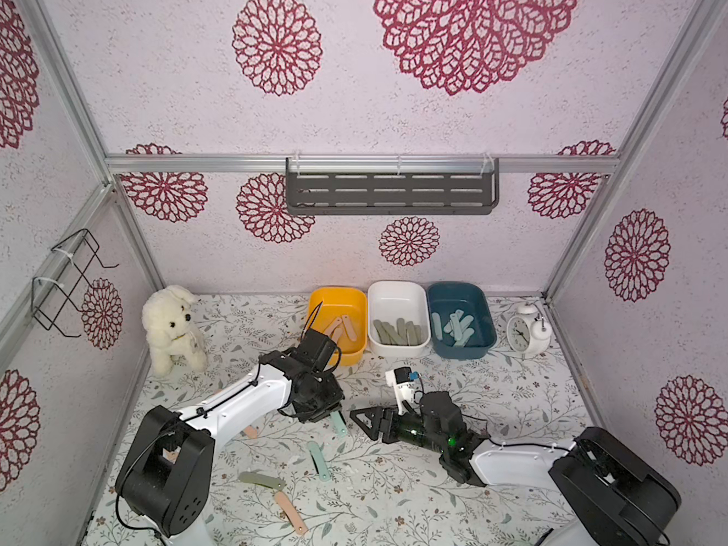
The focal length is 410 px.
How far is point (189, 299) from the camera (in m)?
0.996
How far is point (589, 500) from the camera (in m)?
0.467
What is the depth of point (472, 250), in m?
1.169
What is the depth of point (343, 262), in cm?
120.1
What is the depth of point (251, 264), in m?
1.192
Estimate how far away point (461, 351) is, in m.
1.108
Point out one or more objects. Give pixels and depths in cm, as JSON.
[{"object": "dark teal storage box", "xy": [445, 298], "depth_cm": 119.0}, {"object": "white storage box", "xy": [395, 315], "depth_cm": 117.1}, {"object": "white alarm clock", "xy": [528, 333], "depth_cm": 101.7}, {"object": "white plush dog toy", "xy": [173, 338], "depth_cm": 96.5}]
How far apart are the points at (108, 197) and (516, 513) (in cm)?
112.5
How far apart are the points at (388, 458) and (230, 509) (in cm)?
35.3
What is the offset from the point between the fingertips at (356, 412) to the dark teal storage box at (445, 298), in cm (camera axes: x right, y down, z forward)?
27.2, -26.6, 33.4
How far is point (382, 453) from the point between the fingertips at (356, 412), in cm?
14.2
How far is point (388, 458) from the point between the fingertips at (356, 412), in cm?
15.0
